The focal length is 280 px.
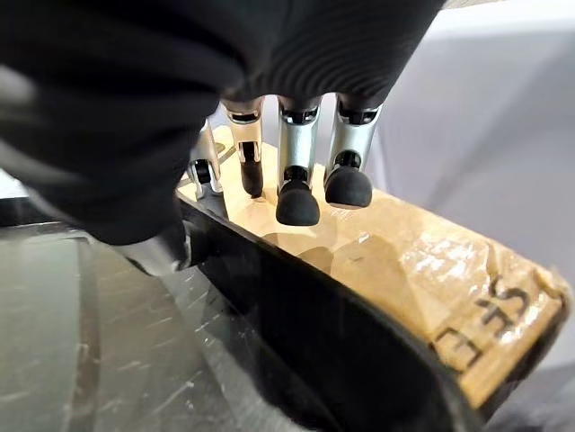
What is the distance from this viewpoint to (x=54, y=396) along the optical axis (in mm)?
113

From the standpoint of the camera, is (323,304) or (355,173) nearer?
(323,304)

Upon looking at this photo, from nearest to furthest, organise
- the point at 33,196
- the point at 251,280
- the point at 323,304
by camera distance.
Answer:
1. the point at 33,196
2. the point at 323,304
3. the point at 251,280

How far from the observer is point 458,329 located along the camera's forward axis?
94 millimetres

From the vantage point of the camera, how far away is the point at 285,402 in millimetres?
104

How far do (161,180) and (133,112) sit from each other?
0.060ft

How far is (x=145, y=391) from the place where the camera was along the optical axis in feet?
0.365

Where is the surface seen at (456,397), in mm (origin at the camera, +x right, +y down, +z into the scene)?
(38, 34, 58)

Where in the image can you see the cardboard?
(432, 270)

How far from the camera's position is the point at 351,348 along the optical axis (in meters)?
0.081

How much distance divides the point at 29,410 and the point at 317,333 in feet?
0.384

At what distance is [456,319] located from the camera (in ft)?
0.317

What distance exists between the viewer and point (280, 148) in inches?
5.40

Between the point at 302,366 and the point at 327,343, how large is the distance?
2.2 centimetres

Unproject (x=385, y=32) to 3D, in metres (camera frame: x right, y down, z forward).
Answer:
(0.024, -0.042, 0.061)

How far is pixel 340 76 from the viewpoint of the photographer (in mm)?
74

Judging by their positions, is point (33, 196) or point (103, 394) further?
point (103, 394)

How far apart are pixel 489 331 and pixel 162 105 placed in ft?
0.371
